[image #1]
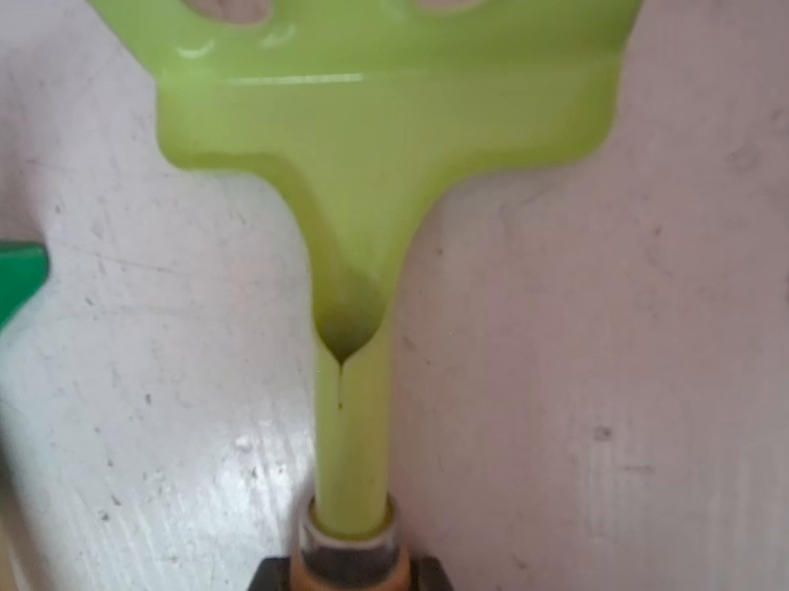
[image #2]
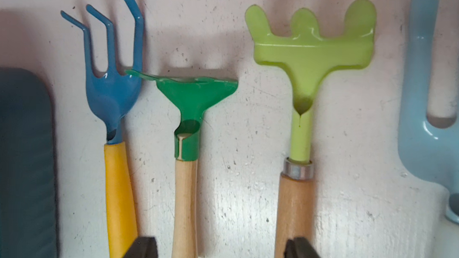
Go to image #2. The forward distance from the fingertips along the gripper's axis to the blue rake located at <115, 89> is 15.9 centimetres.
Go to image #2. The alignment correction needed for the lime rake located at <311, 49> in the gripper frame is 5.1 centimetres right and 3.1 centimetres up.
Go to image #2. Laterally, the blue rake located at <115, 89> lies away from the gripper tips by 9.8 centimetres left.
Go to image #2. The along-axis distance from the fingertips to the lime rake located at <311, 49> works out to 10.8 centimetres.
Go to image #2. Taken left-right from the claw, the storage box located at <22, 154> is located 18.5 centimetres left.
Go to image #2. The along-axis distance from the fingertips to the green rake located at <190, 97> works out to 13.2 centimetres.
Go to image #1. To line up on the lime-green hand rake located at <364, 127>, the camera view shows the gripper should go up.
